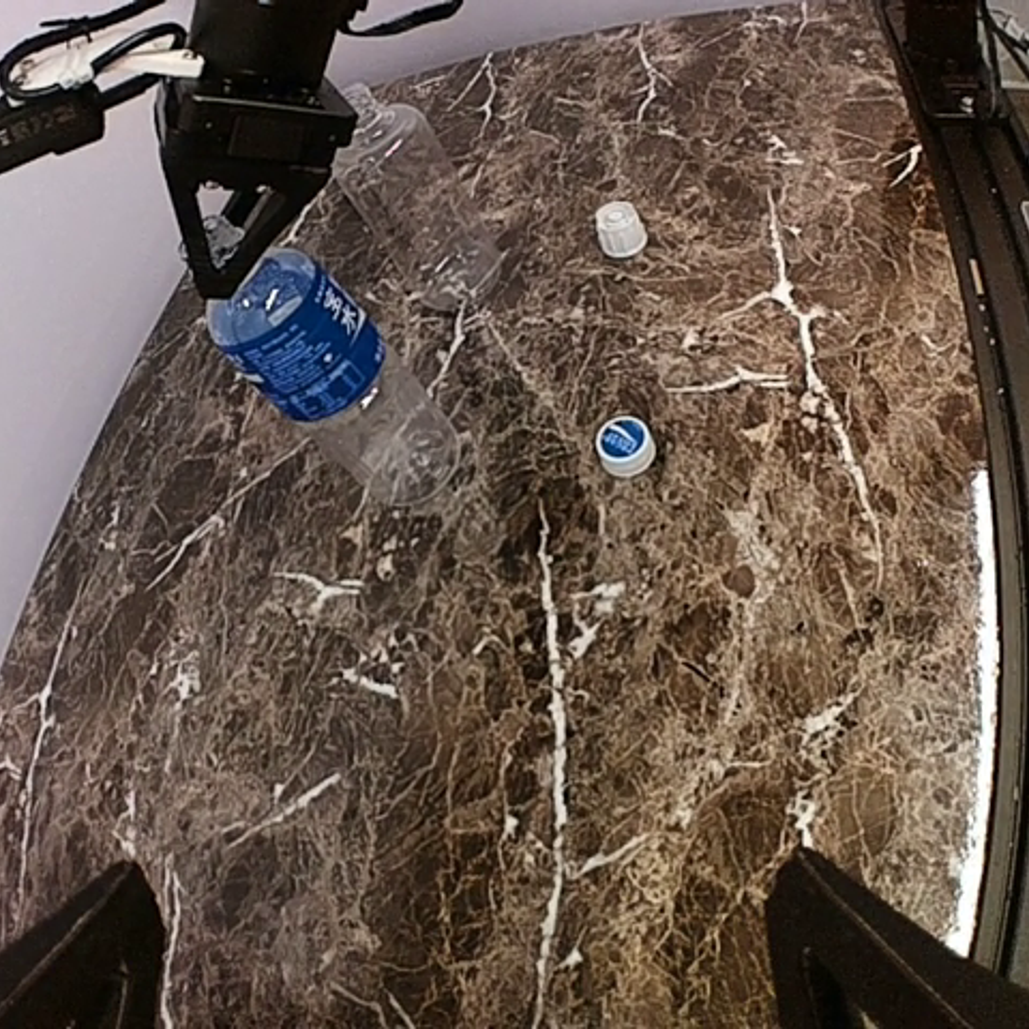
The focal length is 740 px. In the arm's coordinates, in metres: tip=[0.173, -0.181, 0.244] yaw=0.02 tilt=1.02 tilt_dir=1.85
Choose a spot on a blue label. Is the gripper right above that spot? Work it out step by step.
Blue label: pixel (318, 363)
Where the gripper would land: (677, 904)
Error right in the image: about -0.113 m
Error up in the image: about 0.237 m
Image right, in the arm's axes = (cos(yaw), sin(yaw)) = (cos(0.02), sin(0.02)) = (1.000, 0.020)
Image up, in the arm's axes = (-sin(yaw), cos(yaw)) = (-0.020, 1.000)
Move = error right * image right + error up * image up = -0.113 * (1.000, 0.020) + 0.237 * (-0.020, 1.000) = (-0.118, 0.235) m
Goal = tip + move = (0.173, -0.181) + (-0.118, 0.235) = (0.055, 0.054) m
Distance to move = sqrt((-0.118)^2 + 0.235^2) = 0.263 m
Lined up (within 0.02 m)? 0.263 >= 0.02, so no
